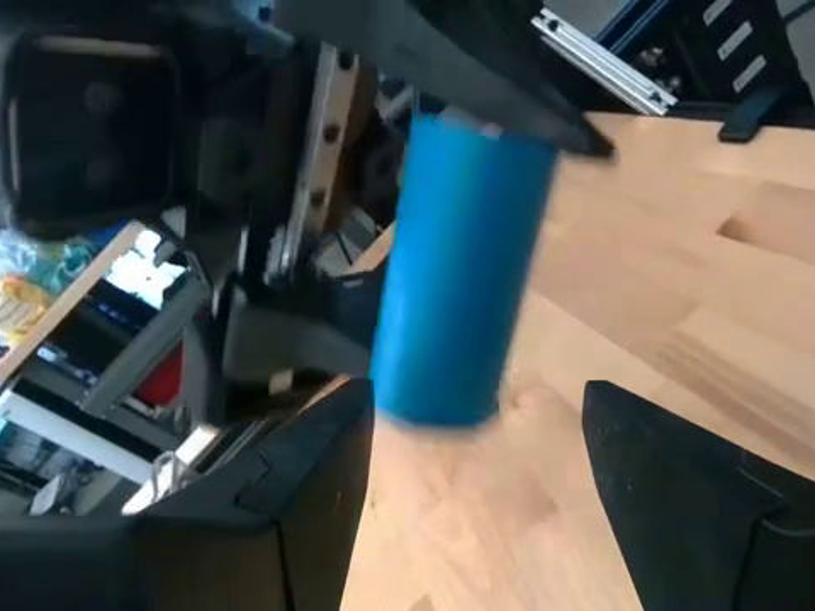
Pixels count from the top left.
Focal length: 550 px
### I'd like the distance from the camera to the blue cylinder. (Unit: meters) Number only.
0.098

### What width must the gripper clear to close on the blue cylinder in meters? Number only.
0.027

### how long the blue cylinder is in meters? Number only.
0.058

